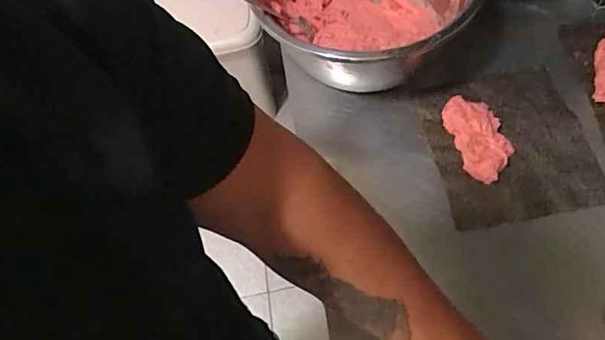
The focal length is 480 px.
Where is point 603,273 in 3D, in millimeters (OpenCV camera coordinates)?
(307, 105, 478)

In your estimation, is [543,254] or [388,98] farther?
[388,98]

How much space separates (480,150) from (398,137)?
0.10 m

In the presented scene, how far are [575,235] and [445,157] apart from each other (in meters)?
0.16

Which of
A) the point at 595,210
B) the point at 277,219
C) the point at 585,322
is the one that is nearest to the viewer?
the point at 277,219

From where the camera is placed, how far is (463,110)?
564 millimetres

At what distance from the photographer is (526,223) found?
0.52 m

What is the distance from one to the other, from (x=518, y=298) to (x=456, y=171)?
0.495 ft

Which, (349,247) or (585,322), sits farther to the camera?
(585,322)

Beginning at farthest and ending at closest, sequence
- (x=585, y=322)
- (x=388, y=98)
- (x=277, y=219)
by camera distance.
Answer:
(x=388, y=98) → (x=585, y=322) → (x=277, y=219)

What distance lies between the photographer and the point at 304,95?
657 mm

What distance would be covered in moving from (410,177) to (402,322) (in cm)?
22.7

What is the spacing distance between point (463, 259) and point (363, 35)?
296 mm

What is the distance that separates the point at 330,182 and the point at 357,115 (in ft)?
0.89

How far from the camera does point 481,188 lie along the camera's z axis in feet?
1.77

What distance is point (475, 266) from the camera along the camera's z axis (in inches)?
19.90

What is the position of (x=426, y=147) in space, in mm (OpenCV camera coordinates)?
(155, -29, 583)

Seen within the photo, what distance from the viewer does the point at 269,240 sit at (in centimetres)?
36.6

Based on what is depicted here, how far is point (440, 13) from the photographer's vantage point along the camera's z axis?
665 millimetres

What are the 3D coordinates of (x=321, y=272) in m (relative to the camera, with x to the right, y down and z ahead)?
(0.016, 0.077, 0.371)

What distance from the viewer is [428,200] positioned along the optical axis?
545mm

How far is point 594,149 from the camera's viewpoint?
55.1cm

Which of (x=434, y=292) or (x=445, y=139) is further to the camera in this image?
(x=445, y=139)
